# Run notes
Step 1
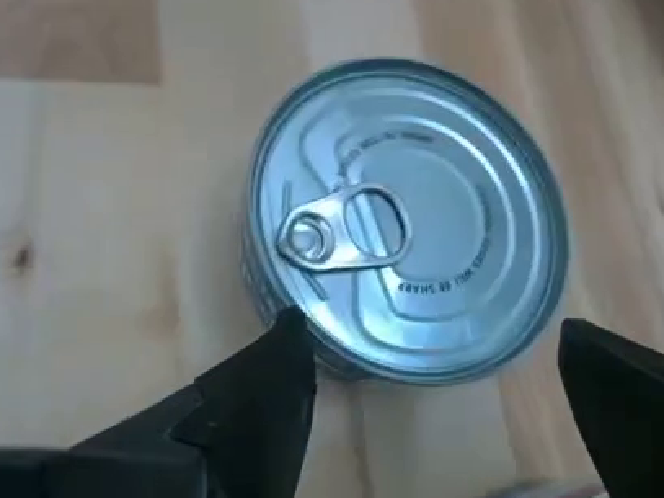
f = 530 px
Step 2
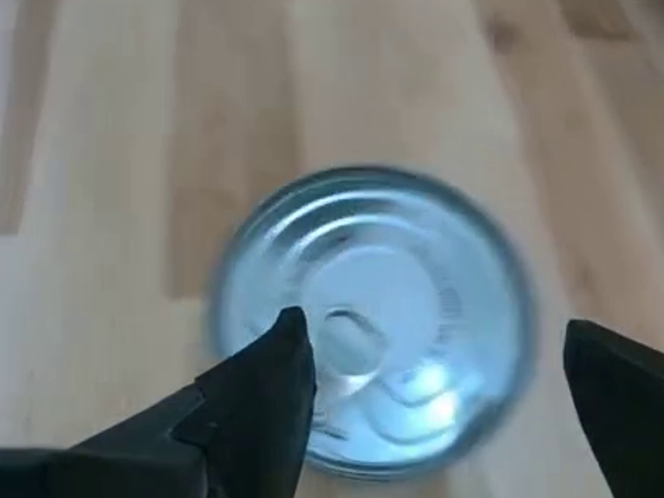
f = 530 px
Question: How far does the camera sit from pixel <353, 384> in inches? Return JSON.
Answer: {"value_in": 4.7}

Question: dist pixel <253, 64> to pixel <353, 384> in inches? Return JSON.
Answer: {"value_in": 5.6}

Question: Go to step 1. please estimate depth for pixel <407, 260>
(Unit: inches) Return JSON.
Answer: {"value_in": 4.8}

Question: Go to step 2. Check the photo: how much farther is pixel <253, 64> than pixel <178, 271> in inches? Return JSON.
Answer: {"value_in": 1.6}

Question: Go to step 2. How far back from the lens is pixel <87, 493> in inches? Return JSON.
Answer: {"value_in": 1.7}

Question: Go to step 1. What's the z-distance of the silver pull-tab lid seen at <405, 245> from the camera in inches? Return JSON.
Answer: {"value_in": 4.7}

